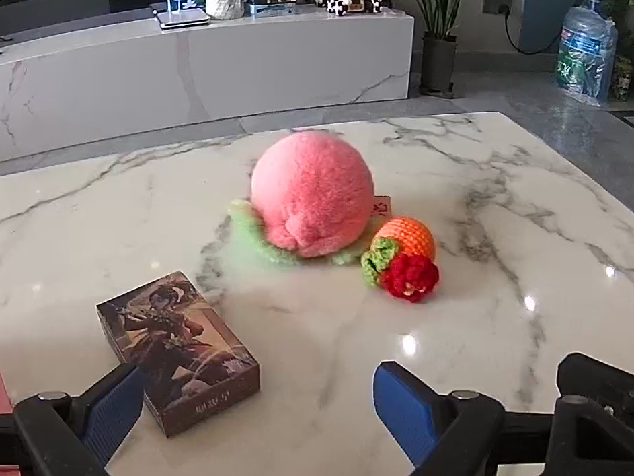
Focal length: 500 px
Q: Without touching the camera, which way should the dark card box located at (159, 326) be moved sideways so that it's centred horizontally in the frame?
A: Right
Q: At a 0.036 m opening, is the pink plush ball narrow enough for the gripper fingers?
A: No
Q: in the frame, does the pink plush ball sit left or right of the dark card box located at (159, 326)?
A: Right
